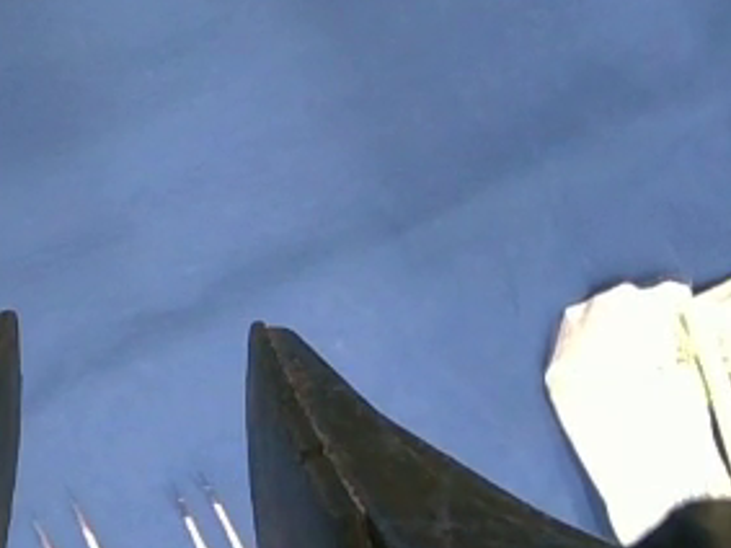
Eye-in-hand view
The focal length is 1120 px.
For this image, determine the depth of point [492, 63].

Measured from the camera, point [492, 63] is 31.4 centimetres away.

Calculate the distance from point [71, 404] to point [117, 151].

Going straight from point [71, 404] to point [117, 151] covers 6.8 centimetres.

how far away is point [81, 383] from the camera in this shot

Looking through the camera, point [81, 383] is about 28.9 centimetres away.

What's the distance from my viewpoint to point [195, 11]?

Relative to the camera, point [195, 11] sits at a depth of 28.2 centimetres.

